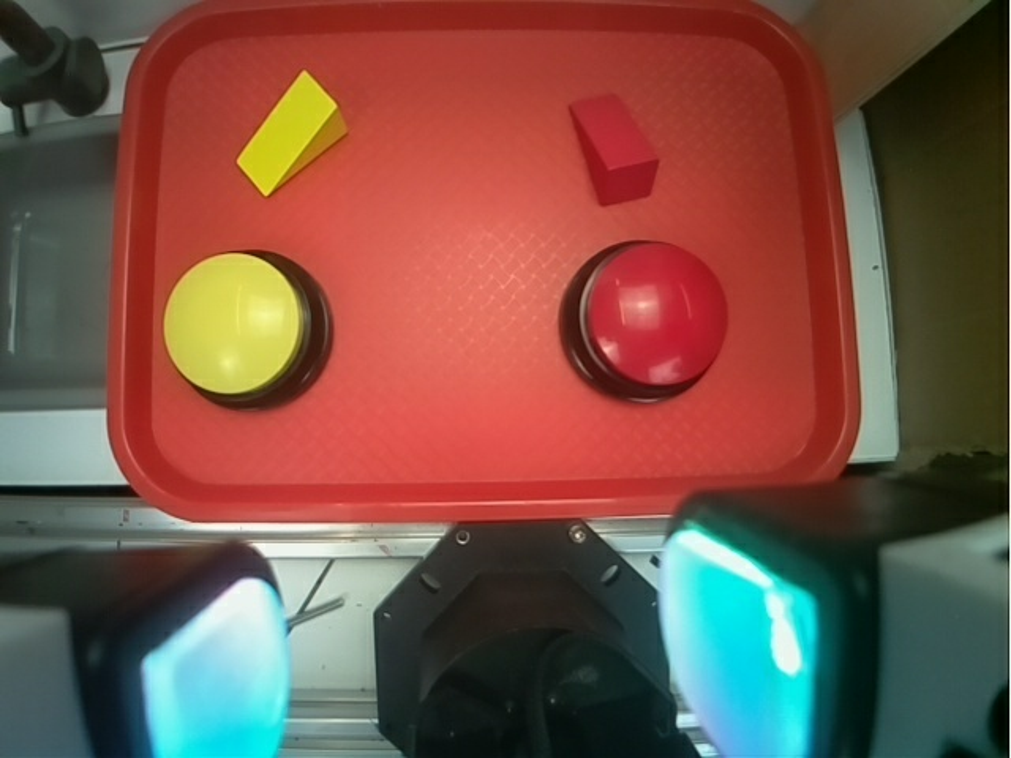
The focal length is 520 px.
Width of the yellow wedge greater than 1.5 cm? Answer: Yes
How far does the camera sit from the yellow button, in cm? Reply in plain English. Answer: It's about 26.0 cm away.
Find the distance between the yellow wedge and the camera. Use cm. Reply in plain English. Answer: It's roughly 28.4 cm from the lens.
